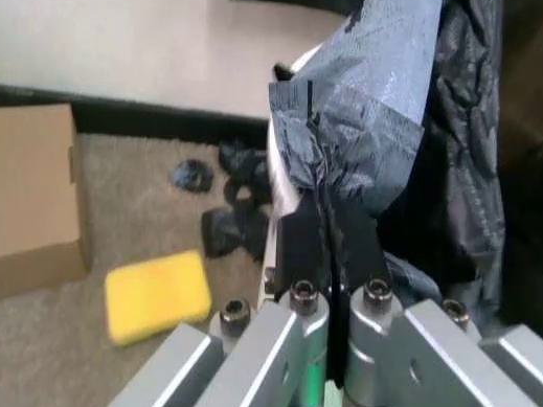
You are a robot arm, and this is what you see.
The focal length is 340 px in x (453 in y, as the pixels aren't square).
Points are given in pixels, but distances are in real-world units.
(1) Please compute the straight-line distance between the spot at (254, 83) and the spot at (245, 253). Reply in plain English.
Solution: Close to 20.3 cm.
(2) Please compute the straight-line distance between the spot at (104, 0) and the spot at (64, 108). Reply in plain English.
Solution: Close to 12.9 cm.
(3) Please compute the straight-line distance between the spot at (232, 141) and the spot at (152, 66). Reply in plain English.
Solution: Close to 15.8 cm.
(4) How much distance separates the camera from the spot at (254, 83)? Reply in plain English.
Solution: Roughly 54.0 cm from the viewpoint.
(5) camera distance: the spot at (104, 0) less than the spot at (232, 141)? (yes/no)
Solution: yes
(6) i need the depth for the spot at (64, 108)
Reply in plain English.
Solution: Roughly 48.7 cm from the viewpoint.
